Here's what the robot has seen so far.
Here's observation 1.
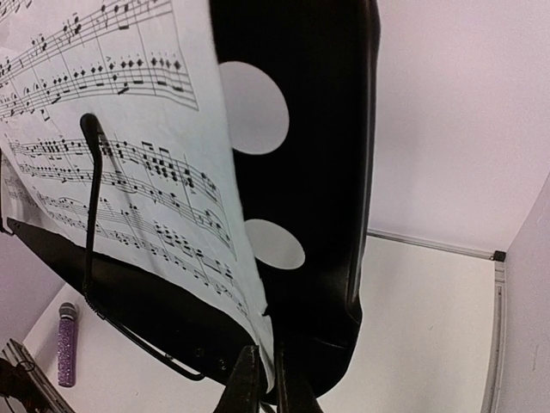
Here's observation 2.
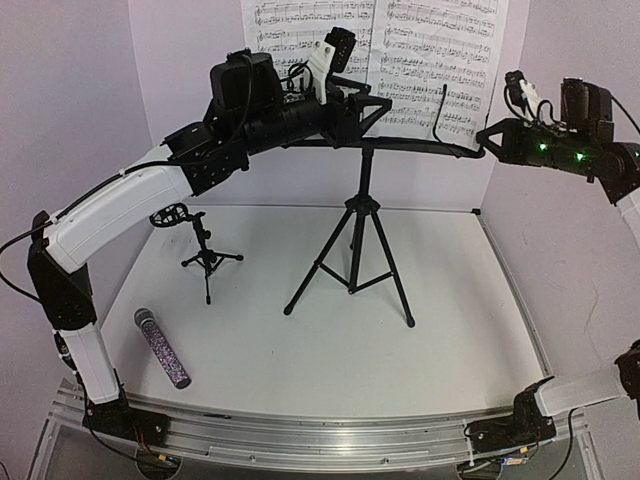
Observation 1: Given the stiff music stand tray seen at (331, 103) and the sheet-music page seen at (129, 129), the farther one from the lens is the sheet-music page.
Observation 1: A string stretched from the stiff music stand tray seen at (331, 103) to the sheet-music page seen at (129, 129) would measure 2 inches.
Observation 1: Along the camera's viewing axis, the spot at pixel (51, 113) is 4 inches out.
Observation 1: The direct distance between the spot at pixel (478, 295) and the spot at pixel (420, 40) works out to 20 inches.
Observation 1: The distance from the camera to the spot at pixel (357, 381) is 18 inches.
